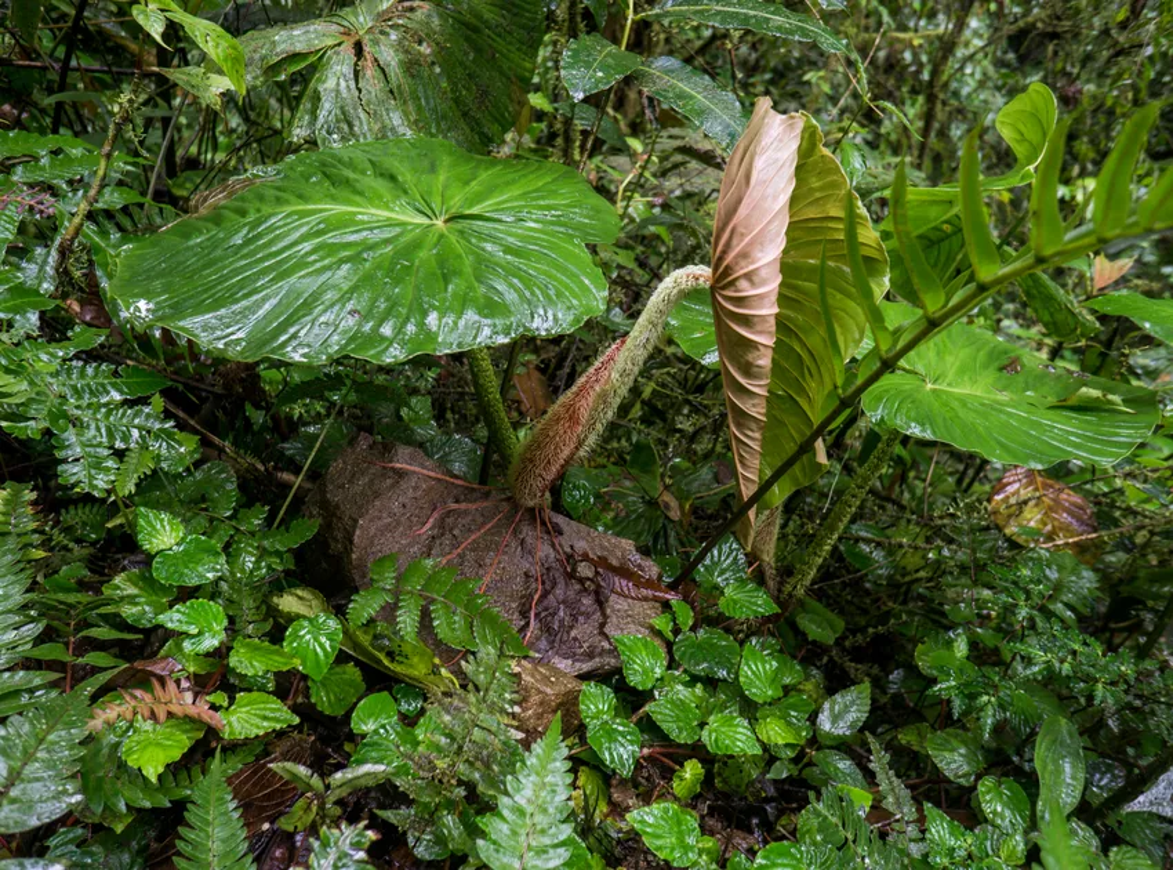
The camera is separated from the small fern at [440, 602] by 29.9 inches.
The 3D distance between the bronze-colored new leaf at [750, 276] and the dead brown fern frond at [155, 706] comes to 22.8 inches.
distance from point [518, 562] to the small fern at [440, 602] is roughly 5.3 inches
